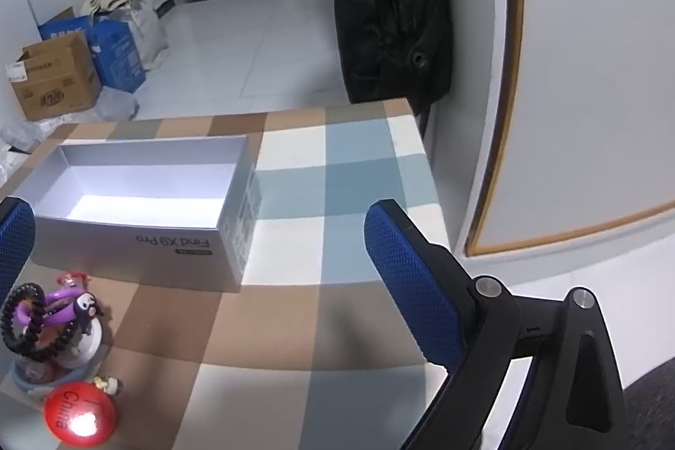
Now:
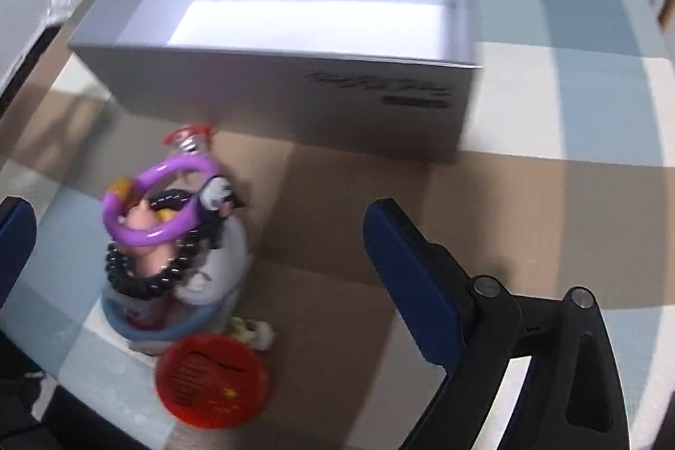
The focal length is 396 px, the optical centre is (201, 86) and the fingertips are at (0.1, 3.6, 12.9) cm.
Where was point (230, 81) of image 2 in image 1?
[95, 242]
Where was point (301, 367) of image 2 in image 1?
[138, 409]
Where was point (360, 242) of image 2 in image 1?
[175, 337]
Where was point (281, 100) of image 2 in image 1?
[125, 254]
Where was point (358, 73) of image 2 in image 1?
[158, 235]
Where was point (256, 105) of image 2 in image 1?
[112, 258]
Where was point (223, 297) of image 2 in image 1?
[88, 365]
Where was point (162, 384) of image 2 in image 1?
[49, 414]
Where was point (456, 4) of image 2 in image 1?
[228, 196]
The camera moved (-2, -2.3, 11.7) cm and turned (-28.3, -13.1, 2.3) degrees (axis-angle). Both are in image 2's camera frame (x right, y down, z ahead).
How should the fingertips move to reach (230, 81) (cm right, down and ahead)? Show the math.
In image 1: (95, 242)
Lens distortion: too large to triangulate
Estimated depth ≈ 15.3 cm
Right of the camera = (x - centre x) · depth / focal length = (230 - 201) · 15.3 / 396 = 1.1 cm
Down from the camera = (y - centre y) · depth / focal length = (81 - 86) · 15.3 / 396 = -0.2 cm
From the fingertips = (right, down, depth) - fingertips = (1.1, -0.2, 15.3) - (0.1, 3.6, 12.9) = (1.0, -3.8, 2.4) cm
Would the fingertips close on that exact spot? no
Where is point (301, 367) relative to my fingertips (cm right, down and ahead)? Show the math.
In image 1: (138, 409)
Lens distortion: too large to triangulate
Estimated depth ≈ 11.4 cm
Right of the camera ≈ 3.6 cm
Down from the camera ≈ 10.2 cm
From the fingertips = (right, down, depth) - fingertips = (3.6, 10.2, 11.4) - (0.1, 3.6, 12.9) = (3.5, 6.6, -1.5) cm
Would the fingertips close on that exact spot? no
